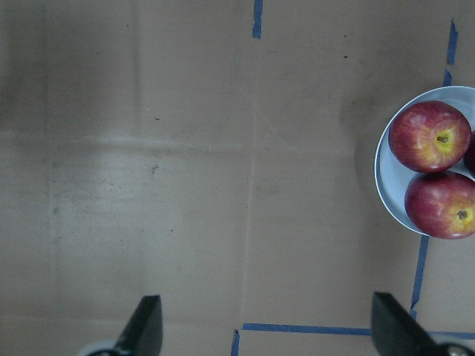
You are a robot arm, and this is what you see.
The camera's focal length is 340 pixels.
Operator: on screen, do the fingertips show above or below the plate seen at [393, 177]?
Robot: below
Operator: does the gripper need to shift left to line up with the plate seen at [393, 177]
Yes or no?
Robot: no
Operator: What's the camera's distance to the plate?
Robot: 42.1cm
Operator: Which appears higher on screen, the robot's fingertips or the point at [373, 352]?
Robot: the robot's fingertips
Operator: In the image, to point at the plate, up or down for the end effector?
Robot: up
